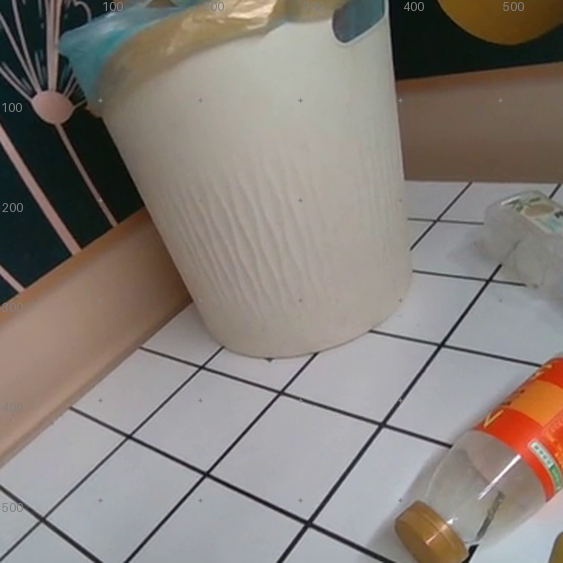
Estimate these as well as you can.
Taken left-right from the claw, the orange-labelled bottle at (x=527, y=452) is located 0.158 m to the right.
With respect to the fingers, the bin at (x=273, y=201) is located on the right.
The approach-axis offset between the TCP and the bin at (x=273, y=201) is 0.389 m.
